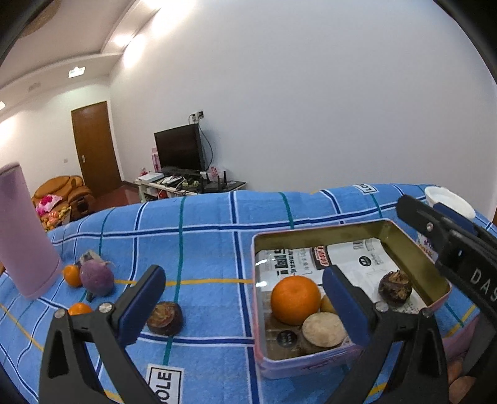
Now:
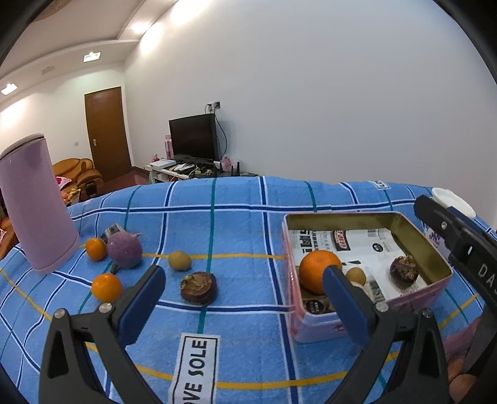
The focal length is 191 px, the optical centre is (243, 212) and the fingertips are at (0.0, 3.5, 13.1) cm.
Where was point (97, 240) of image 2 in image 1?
[73, 267]
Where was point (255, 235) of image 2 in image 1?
[225, 257]
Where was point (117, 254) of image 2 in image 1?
[88, 283]
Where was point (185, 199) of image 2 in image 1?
[154, 221]
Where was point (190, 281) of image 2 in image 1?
[154, 311]
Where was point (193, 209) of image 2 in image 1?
[162, 232]
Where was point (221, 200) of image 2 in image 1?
[189, 221]
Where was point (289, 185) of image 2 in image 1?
[261, 198]
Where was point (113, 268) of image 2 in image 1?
[88, 296]
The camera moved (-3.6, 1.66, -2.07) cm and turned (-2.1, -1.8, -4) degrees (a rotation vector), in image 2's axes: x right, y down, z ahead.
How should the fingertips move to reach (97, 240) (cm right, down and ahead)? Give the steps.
Same point in image 1: (73, 267)
Lens distortion: too large to triangulate
Depth by eye ~ 23.0 cm
Right of the camera ~ -22.7 cm
Down from the camera ~ 4.3 cm
From the fingertips = (right, down, depth) - fingertips = (-22.7, 4.3, 23.0) - (0.0, 3.5, 13.1) = (-22.7, 0.8, 9.9) cm
Is that point where the fingertips would close? no
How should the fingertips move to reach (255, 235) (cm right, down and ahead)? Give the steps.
Same point in image 1: (225, 257)
Lens distortion: small
Corrected for the turn = (225, 257) rotated by (2.1, 1.8, 4) degrees = (228, 248)
Shift in x = 228 - 255 = -27 px
Pixels from centre = 228 - 243 = -15 px
Depth = (focal length * move right - pixels from centre * move ahead) / shift = (191 * (-3.6) - (-15) * (-2.07)) / (-27) = (-687.6 - 31.05) / (-27) = -718.65 / (-27) = 26.6 cm
Right of the camera = (x - centre x) * depth / focal length = (255 - 243) * 26.6 / 191 = 1.7 cm
Down from the camera = (y - centre y) * depth / focal length = (235 - 212) * 26.6 / 191 = 3.2 cm
From the fingertips = (right, down, depth) - fingertips = (1.7, 3.2, 26.6) - (0.0, 3.5, 13.1) = (1.7, -0.3, 13.5) cm
Is that point where the fingertips would close? no
